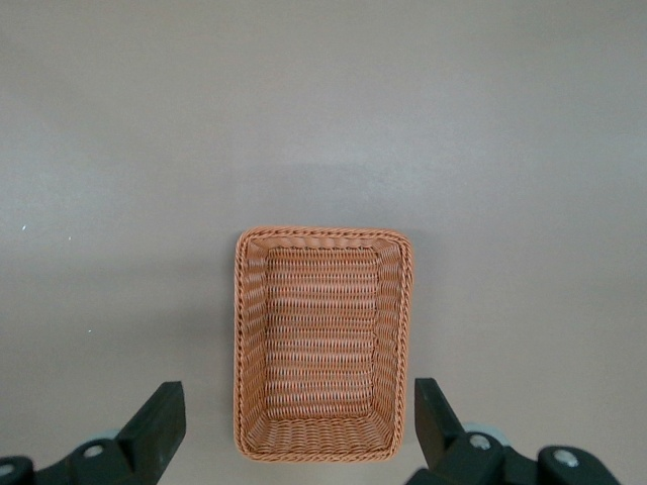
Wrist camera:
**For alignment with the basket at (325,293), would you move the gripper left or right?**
right

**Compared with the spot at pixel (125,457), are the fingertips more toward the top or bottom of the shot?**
top

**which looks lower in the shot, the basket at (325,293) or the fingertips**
the fingertips

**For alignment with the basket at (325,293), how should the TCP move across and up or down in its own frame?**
right: 13 millimeters, then down: 66 millimeters

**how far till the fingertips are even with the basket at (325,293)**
roughly 429 millimeters

